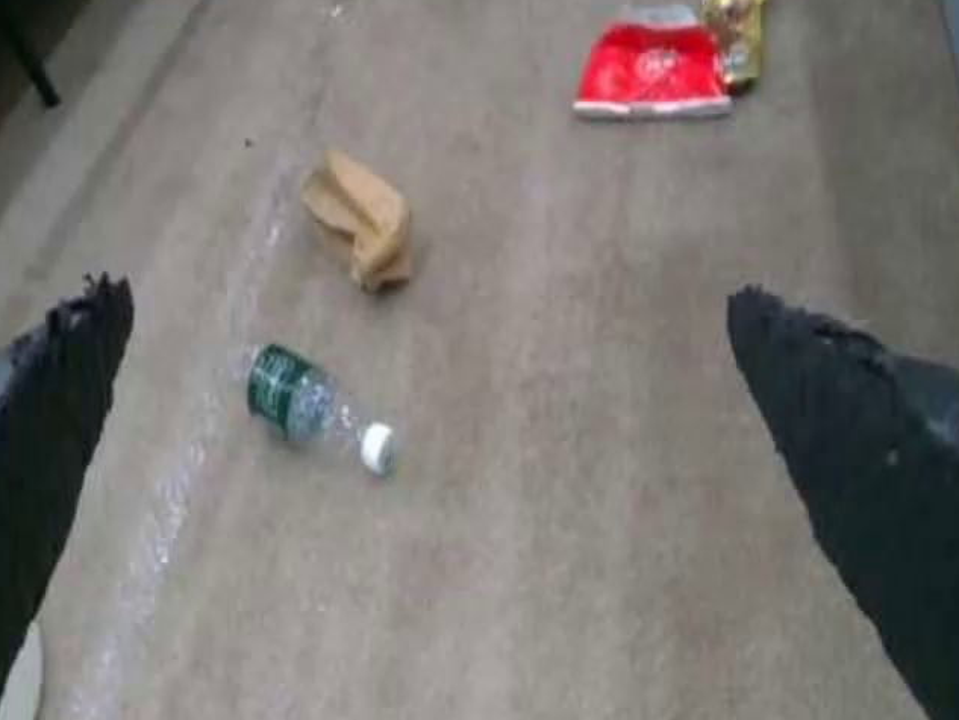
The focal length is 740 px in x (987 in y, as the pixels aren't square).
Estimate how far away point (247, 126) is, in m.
1.078
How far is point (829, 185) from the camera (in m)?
0.716
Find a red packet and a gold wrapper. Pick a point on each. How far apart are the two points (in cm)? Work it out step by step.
Red packet: at (649, 65), depth ≈ 84.0 cm
Gold wrapper: at (743, 3), depth ≈ 87.9 cm
Difference in the image plane ≈ 14.4 cm
Depth difference = 87.9 − 84.0 = 3.9 cm
Total distance = √(difference in the image plane² + depth difference²) = √(14.4² + 3.9²) = 14.9 cm
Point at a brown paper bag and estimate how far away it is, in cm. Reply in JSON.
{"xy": [361, 217], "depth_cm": 80.1}
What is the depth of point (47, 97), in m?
1.292
